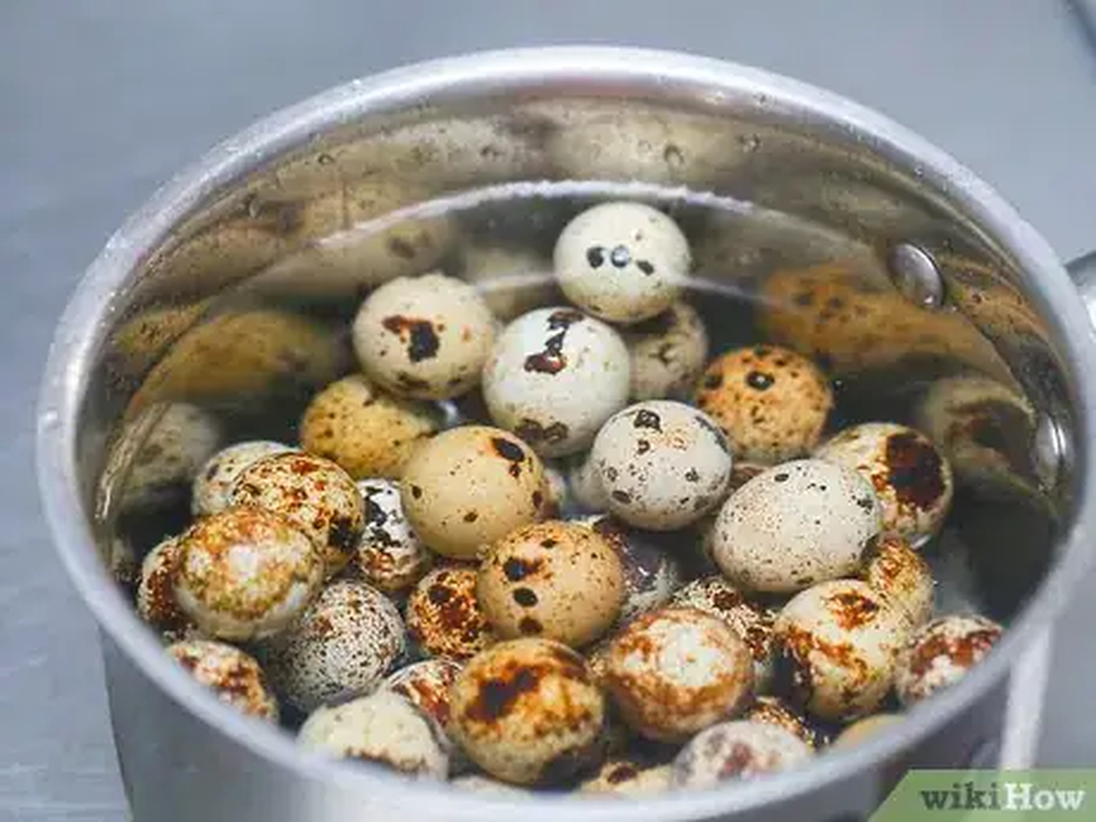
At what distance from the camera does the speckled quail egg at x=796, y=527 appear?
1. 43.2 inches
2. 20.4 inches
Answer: 2
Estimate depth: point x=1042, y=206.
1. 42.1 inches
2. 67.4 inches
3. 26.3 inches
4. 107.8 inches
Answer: 3
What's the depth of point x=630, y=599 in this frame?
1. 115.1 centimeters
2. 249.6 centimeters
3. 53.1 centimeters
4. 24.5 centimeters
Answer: 3
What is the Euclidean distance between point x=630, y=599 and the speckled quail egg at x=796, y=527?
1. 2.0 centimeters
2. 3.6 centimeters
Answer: 2
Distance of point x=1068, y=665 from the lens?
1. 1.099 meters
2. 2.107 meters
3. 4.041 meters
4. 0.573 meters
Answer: 4
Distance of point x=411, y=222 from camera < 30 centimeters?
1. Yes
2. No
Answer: 2
